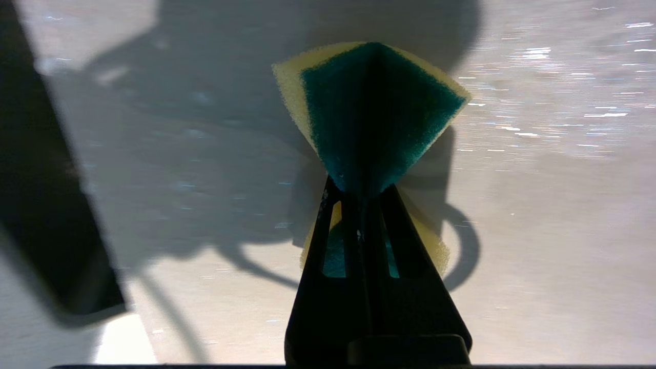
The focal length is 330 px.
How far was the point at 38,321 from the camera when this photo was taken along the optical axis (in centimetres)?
23.7

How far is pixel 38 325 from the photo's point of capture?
0.780ft

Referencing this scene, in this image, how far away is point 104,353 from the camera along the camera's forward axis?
264 mm

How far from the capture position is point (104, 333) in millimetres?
258

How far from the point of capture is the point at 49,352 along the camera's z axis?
24.9 cm

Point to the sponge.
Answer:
[368,113]
